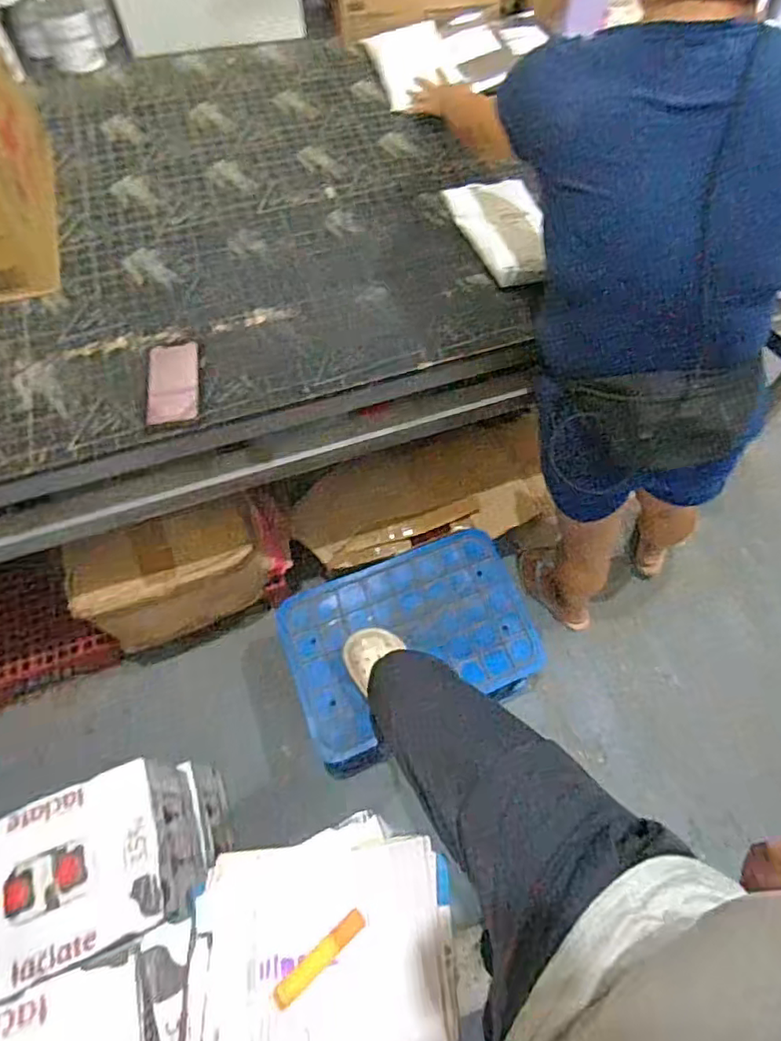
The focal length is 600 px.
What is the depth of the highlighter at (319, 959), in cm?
70.3
